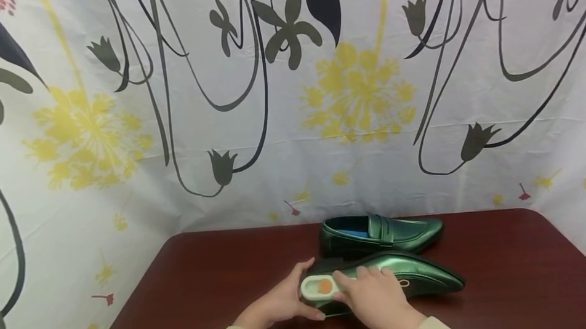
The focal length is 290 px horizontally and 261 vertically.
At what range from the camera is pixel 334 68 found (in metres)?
0.576

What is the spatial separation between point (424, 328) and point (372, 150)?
0.402 meters

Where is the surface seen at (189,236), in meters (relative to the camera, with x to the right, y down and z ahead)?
(-0.302, 0.234, 0.895)

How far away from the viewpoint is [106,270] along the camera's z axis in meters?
0.630

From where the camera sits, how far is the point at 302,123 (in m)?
0.640

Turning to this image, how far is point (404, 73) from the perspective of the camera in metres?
0.559

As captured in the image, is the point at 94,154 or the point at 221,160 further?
the point at 221,160

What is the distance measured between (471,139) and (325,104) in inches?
13.59

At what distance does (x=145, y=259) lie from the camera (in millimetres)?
747

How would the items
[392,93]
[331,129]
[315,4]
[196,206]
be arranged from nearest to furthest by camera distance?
[315,4] → [392,93] → [331,129] → [196,206]

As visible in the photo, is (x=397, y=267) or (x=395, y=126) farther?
(x=395, y=126)

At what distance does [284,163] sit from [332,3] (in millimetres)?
381

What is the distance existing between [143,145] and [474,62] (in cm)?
72.5

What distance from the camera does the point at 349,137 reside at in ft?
2.144

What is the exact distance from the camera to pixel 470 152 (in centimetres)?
65.3

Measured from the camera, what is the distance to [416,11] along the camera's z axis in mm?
500

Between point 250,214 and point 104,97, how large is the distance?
17.44 inches

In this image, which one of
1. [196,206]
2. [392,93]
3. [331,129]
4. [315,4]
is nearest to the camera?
[315,4]

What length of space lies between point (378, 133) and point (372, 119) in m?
0.043

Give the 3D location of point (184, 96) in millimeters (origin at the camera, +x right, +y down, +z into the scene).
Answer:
(-226, -160, 634)

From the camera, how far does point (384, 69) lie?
0.553 metres

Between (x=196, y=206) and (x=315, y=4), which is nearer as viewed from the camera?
(x=315, y=4)

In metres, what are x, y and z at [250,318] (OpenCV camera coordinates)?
(-0.067, 0.271, 0.479)
